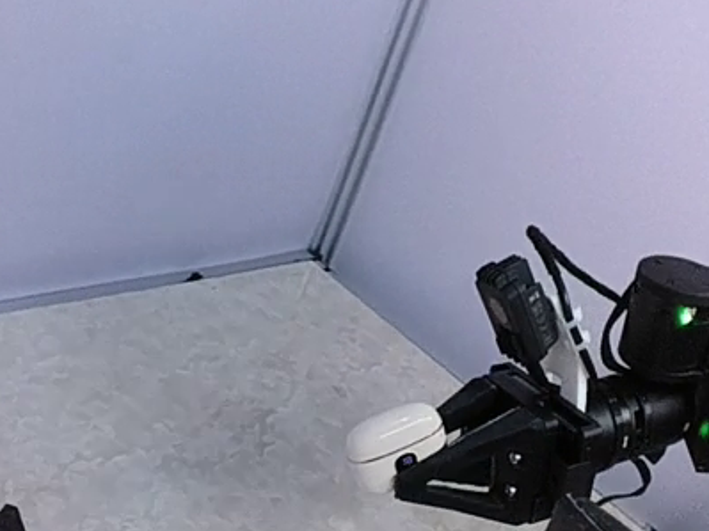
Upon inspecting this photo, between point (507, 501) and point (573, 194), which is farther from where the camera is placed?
point (573, 194)

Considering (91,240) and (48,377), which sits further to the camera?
(91,240)

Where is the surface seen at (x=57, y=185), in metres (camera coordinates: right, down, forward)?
(-0.310, -0.083, 0.603)

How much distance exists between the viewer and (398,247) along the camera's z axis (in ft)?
3.074

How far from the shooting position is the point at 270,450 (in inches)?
22.77

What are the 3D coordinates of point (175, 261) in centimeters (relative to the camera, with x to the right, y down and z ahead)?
(-23.4, -0.4, 79.8)

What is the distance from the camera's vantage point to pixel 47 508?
42.2cm

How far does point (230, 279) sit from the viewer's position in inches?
32.06

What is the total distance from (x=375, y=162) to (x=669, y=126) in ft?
1.430

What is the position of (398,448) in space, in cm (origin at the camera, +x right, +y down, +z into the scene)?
(2.3, 9.1, 30.5)

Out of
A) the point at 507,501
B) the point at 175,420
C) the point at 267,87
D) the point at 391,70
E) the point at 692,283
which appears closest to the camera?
the point at 507,501

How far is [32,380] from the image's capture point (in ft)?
1.728

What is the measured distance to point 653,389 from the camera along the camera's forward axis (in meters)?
0.349

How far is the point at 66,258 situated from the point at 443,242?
0.505 meters

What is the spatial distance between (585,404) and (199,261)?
2.030ft

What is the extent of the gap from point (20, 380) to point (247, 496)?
23.7 cm

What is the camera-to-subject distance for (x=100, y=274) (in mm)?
713

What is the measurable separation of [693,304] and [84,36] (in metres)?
0.551

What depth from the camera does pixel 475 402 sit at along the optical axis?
34.1 centimetres

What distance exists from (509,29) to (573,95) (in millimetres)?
124

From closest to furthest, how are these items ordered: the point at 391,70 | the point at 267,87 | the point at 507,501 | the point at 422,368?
the point at 507,501 → the point at 267,87 → the point at 422,368 → the point at 391,70

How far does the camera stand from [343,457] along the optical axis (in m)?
0.604

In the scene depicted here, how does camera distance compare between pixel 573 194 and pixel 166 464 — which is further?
pixel 573 194
